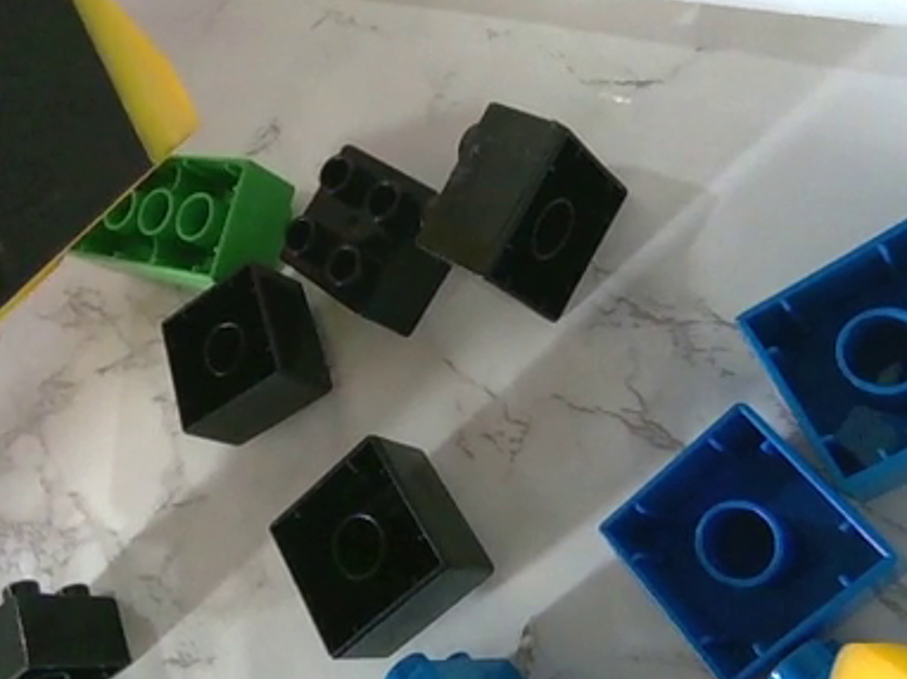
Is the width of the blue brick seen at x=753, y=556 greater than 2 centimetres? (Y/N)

Y

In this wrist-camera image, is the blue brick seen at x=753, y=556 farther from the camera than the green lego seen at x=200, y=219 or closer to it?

Closer

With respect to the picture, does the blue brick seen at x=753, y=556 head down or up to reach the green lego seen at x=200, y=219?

Up

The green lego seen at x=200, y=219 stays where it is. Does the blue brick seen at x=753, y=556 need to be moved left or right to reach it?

Left

